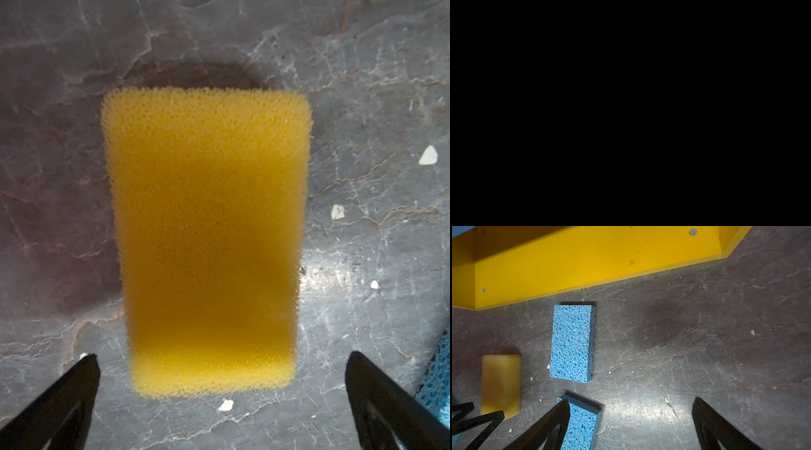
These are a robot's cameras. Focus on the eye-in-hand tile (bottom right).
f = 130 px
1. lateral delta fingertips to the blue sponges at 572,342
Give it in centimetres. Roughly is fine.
Left: 9 centimetres
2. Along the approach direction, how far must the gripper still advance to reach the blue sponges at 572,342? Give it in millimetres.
123 millimetres
